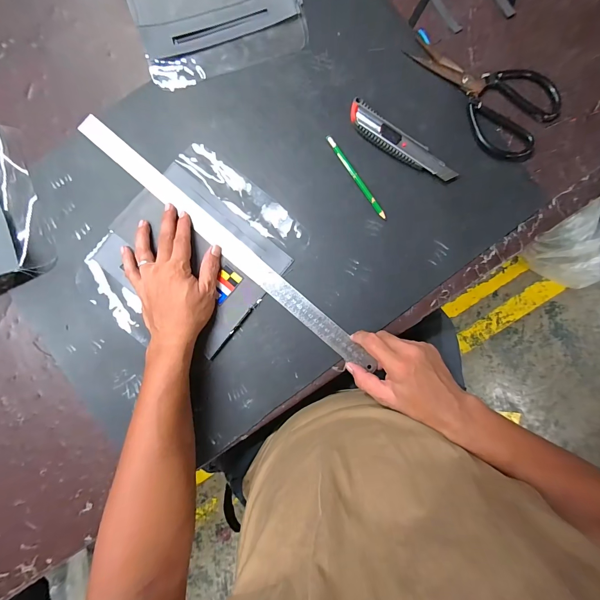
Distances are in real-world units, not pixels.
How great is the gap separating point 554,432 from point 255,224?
4.734 feet

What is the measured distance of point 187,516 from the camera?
345mm

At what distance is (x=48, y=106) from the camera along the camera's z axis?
0.443 metres

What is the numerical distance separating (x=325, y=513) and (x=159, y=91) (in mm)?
553

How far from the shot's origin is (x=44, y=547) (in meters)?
0.432

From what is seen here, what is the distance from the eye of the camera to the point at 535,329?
3.744 ft

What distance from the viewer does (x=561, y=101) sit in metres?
0.397

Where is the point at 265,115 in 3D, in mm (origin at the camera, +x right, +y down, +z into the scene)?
(-48, -263, 420)

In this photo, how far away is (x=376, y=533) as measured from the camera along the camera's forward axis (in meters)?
0.251

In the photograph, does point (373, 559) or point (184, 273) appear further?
point (184, 273)

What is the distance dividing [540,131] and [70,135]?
66.5 cm

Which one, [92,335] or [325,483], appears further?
[92,335]

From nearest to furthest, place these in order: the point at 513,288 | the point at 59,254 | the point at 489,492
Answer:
the point at 489,492, the point at 59,254, the point at 513,288

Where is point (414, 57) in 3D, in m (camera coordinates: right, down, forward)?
(0.164, -0.346, 0.409)

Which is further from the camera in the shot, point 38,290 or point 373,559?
point 38,290

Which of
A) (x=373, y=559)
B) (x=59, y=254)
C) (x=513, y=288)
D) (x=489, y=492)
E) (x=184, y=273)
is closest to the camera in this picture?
(x=373, y=559)

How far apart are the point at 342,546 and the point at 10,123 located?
0.662 metres

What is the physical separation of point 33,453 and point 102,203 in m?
0.354

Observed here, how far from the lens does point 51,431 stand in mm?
432

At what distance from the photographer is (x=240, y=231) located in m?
0.419

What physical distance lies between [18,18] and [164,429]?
0.615 metres

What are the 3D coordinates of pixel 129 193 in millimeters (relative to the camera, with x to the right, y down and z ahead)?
(-236, -150, 426)

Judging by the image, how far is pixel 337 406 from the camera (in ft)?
1.298
